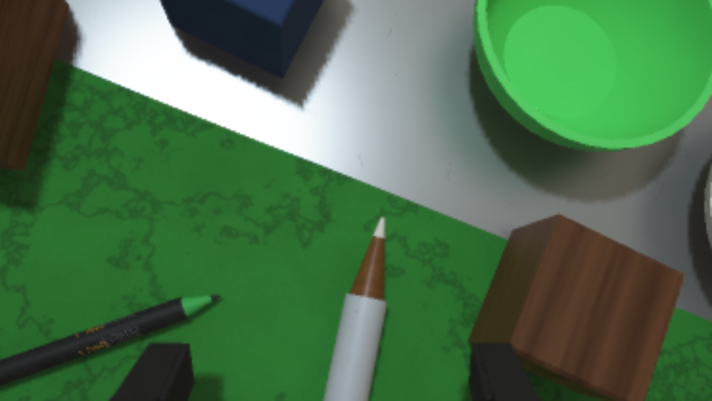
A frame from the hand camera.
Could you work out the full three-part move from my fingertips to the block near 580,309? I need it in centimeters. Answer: 7.4 centimetres to the right, 0.9 centimetres up and 1.1 centimetres forward to reach the block near 580,309.
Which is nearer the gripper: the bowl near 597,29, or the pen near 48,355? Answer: Closer one's the pen.
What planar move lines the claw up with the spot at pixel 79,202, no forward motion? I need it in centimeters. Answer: Go 8.9 centimetres to the left and 2.7 centimetres up.
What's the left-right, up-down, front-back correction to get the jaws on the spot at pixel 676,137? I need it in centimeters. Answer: Looks like 13.6 centimetres to the right, 3.6 centimetres up and 9.3 centimetres forward.
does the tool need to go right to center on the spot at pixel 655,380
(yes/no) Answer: yes
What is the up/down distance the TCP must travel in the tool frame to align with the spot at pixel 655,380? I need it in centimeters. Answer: Move 4.1 centimetres down.
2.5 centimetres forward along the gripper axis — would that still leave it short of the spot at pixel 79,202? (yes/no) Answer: yes
